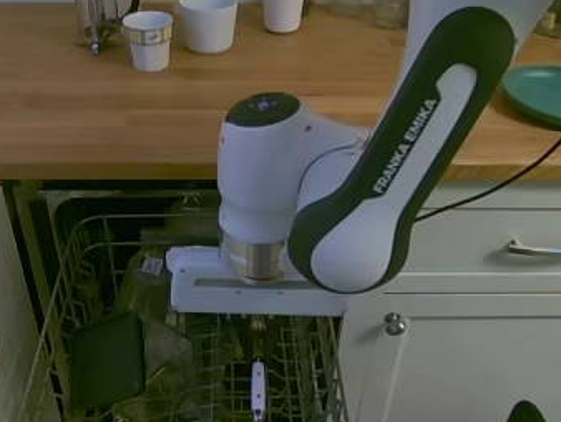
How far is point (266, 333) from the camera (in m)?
0.775
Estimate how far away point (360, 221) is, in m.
0.529
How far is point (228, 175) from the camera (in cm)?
62.5
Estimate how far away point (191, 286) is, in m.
0.731
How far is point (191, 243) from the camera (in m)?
0.712
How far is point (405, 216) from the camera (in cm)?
52.5
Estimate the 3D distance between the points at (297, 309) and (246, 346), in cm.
9.1
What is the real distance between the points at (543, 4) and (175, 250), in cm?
41.6
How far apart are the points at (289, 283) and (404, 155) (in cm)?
25.5
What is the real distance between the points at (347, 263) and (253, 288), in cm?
19.9
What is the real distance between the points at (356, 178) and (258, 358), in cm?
34.7
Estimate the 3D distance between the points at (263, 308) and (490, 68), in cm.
36.9
